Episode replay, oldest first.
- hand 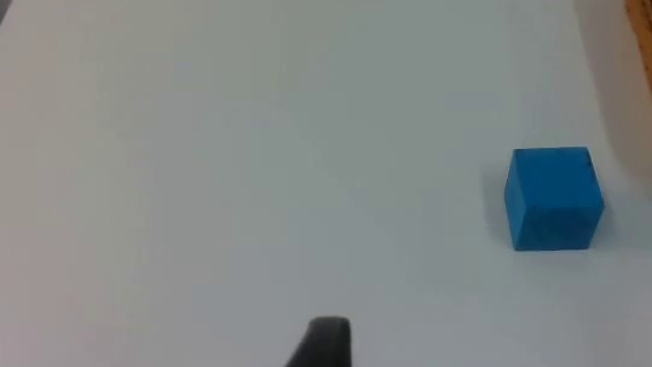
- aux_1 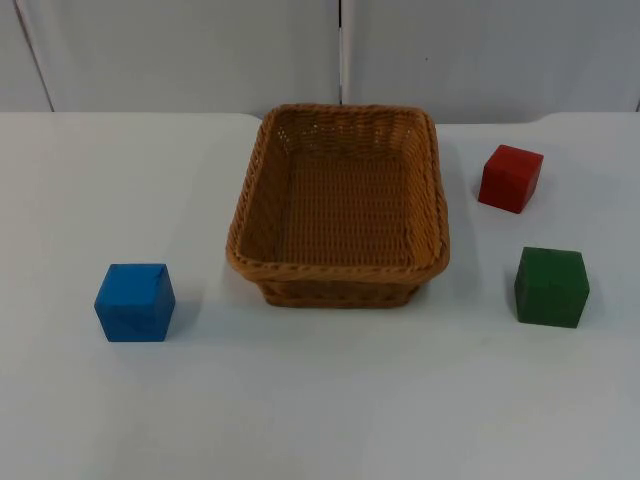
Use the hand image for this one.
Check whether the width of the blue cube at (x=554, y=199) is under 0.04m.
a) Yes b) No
b
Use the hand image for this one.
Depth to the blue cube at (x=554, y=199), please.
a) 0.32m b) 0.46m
b
